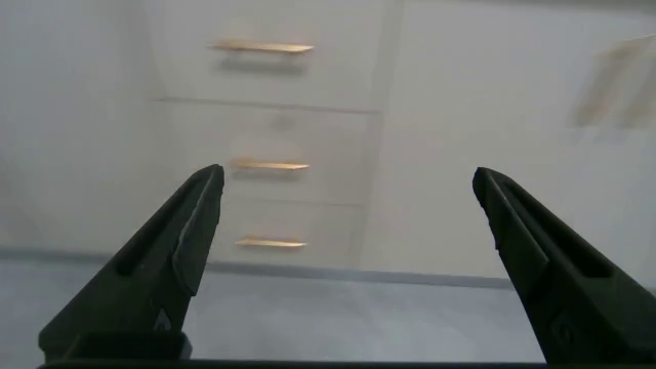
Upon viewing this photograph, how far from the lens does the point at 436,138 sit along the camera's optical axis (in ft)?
2.265

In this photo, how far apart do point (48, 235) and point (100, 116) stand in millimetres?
472

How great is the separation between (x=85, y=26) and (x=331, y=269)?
77.5 cm

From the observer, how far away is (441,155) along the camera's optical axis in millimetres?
716

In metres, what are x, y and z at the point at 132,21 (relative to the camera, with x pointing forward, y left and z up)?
(0.544, 0.314, 0.266)

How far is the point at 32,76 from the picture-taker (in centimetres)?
60.5

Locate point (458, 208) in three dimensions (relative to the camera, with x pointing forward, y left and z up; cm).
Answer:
(81.6, -32.6, -6.1)

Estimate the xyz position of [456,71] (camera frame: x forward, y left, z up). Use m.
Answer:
(0.600, -0.236, 0.202)

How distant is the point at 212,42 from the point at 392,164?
0.423 metres

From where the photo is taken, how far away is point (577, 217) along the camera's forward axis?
2.726 feet

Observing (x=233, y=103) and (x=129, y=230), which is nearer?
(x=233, y=103)

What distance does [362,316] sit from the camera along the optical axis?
0.880m

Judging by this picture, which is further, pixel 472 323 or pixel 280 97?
pixel 472 323

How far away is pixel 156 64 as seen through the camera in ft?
1.926

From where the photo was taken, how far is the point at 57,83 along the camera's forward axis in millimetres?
613

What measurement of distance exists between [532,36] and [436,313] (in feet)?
2.254

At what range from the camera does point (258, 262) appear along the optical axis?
0.956 meters

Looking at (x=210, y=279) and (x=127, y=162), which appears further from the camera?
(x=210, y=279)

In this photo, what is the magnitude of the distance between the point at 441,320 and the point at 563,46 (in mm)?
681

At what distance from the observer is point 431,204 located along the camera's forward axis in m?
0.805

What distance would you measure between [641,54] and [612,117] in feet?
0.399
